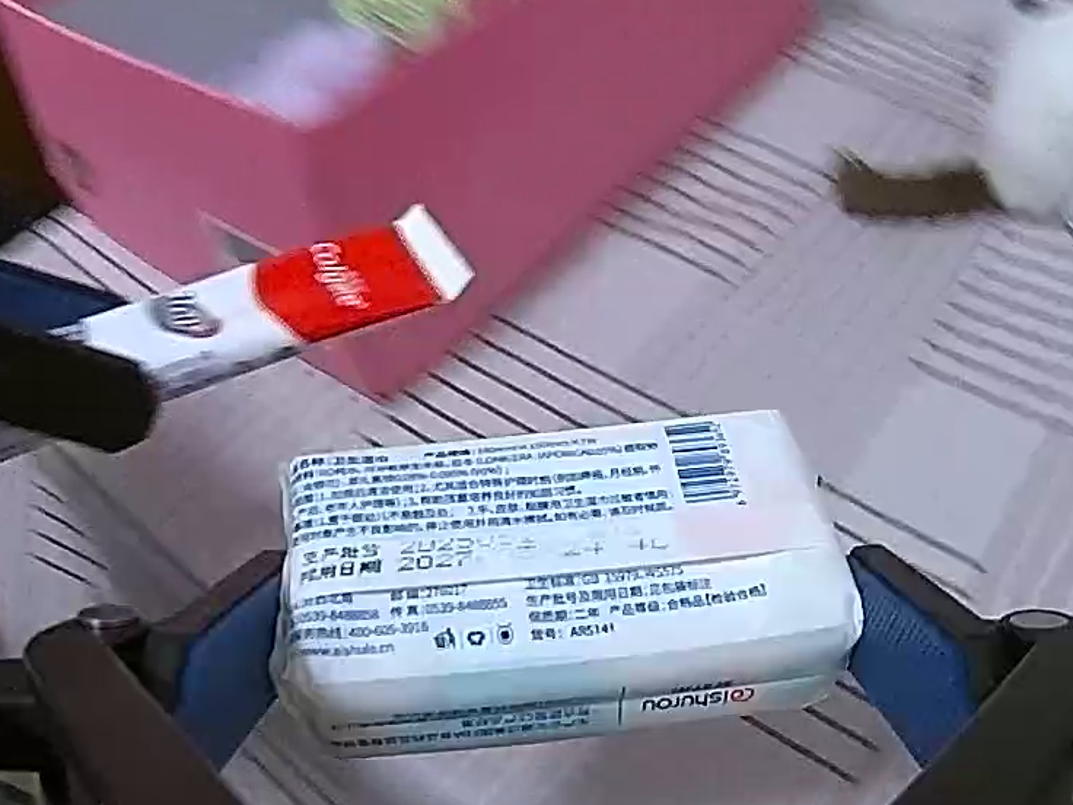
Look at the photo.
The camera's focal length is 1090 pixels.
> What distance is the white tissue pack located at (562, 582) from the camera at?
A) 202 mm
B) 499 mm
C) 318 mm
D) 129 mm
D) 129 mm
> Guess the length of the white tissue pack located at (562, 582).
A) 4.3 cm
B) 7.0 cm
B) 7.0 cm
